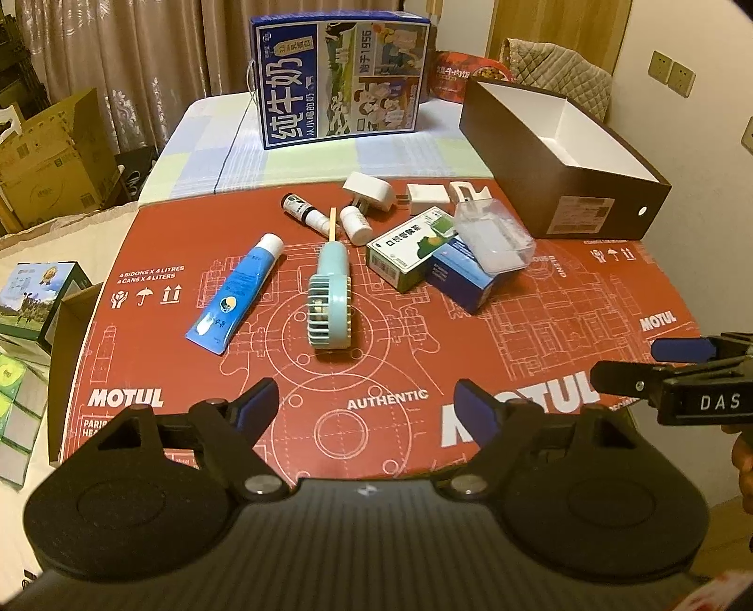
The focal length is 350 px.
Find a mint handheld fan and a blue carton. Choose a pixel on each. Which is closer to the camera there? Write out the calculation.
Mint handheld fan: pixel (328, 300), depth ≈ 27.1 cm
Blue carton: pixel (453, 270), depth ≈ 33.1 cm
Comparison: 27.1 < 33.1
Closer to the camera: mint handheld fan
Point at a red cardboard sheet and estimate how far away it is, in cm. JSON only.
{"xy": [367, 410], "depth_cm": 27.8}
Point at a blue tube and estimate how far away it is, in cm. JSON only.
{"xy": [212, 332], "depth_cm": 31.0}
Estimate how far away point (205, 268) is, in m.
0.368
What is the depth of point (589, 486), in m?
0.051
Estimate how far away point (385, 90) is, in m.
0.516
